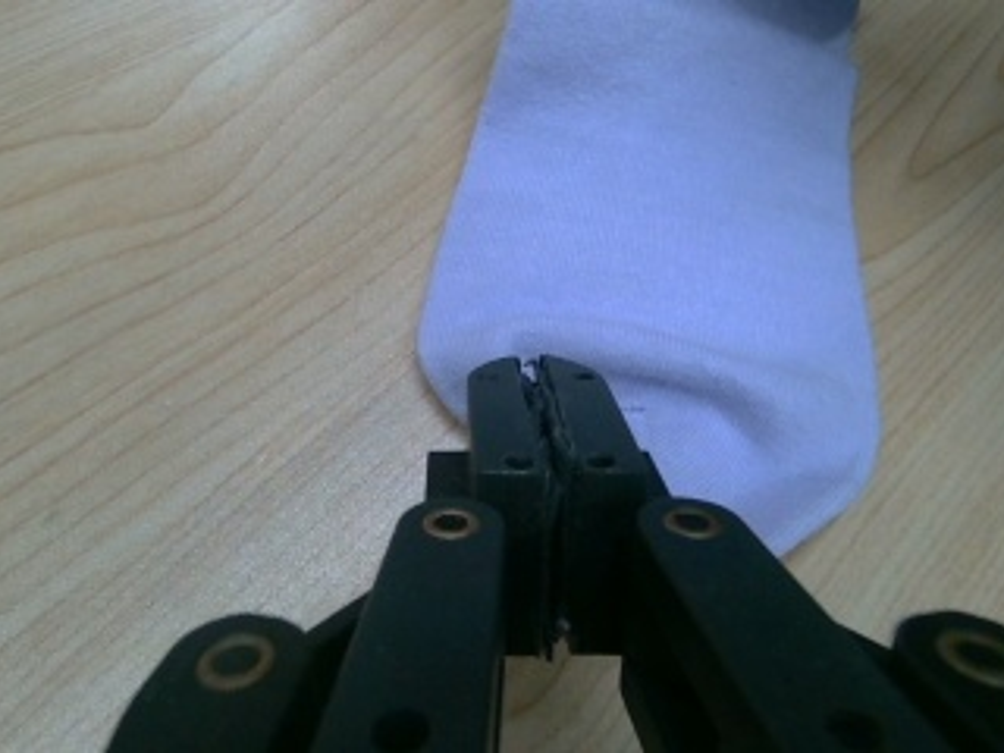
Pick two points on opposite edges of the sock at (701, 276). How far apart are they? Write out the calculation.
Real span ≈ 8.5 cm
Endpoints: (434, 276), (858, 276)
Span in pixels = 858 − 434 = 424 px
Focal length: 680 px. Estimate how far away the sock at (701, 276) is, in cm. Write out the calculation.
Depth = focal length × real span ÷ span in pixels = 680 × 8.5 ÷ 424 = 13.6 cm
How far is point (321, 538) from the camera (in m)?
0.106
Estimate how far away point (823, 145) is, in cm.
15.0
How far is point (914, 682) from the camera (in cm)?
5.5
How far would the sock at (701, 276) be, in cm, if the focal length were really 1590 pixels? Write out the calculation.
Depth = focal length × real span ÷ span in pixels = 1590 × 8.5 ÷ 424 = 31.9 cm
